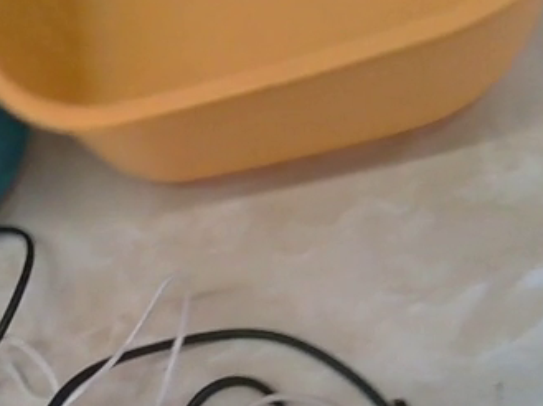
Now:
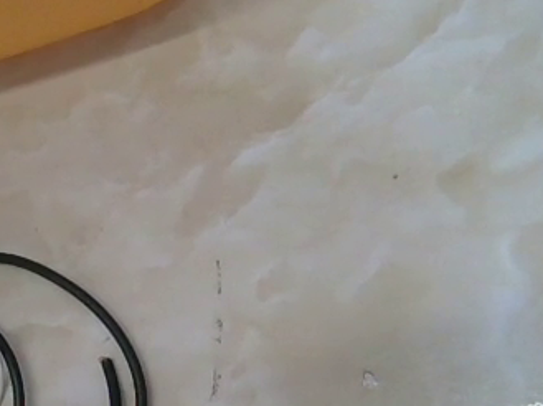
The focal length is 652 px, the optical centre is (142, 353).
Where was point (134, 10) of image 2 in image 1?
[421, 125]
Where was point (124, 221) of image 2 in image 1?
[396, 334]
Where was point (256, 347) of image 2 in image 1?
out of view
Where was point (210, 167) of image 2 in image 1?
[492, 286]
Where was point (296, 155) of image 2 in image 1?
out of view
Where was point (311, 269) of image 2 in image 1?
out of view
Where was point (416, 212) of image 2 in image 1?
out of view
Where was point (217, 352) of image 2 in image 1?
out of view
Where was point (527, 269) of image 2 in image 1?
out of view
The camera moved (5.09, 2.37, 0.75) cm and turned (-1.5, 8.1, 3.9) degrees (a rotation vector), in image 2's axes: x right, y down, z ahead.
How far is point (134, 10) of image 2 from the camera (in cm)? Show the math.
Same point in image 1: (421, 125)
Lens distortion: small
Without the rotation = (421, 125) rotated by (1.5, -8.1, -3.9) degrees = (304, 102)
Parallax in x = 304 - 134 = 170 px
Pixels from centre = 304 - 142 = 162 px
Depth = (focal length * move right - pixels from centre * move ahead) / parallax = (652 * 5.09 - 162 * 0.75) / 170 = (3318.68 - 121.5) / 170 = 3197.18 / 170 = 18.8 cm
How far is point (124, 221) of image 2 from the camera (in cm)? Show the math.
Same point in image 1: (396, 334)
Lens distortion: small
Without the rotation = (396, 334) rotated by (1.5, -8.1, -3.9) degrees = (293, 305)
Parallax in x = 293 - 124 = 169 px
Pixels from centre = 293 - 142 = 151 px
Depth = (focal length * move right - pixels from centre * move ahead) / parallax = (652 * 5.09 - 151 * 0.75) / 169 = (3318.68 - 113.25) / 169 = 3205.43 / 169 = 19.0 cm
